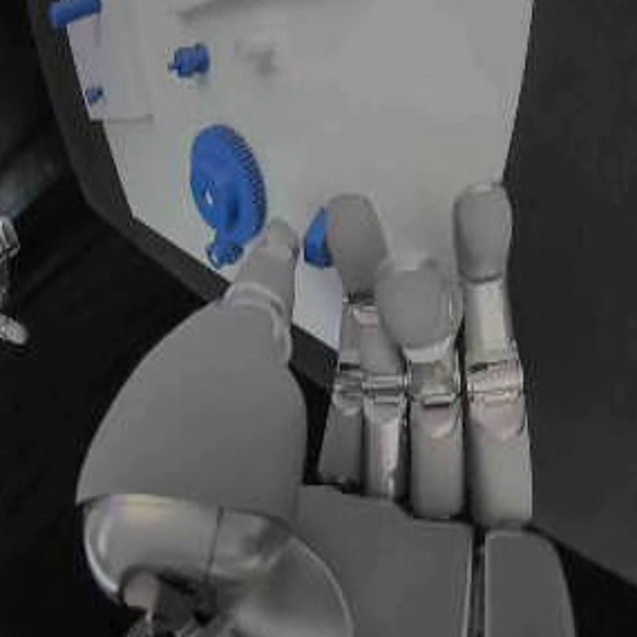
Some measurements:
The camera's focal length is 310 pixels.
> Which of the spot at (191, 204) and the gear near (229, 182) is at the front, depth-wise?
Looks like the gear near (229, 182).
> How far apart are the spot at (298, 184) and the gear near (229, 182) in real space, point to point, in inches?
Estimated: 1.5 in.
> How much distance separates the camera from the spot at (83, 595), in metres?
About 0.369 m from the camera.
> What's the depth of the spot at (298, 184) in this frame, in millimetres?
I'd say 142 mm.
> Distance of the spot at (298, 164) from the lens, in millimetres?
Looks like 135 mm.
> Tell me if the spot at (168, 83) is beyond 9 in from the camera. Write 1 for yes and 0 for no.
0
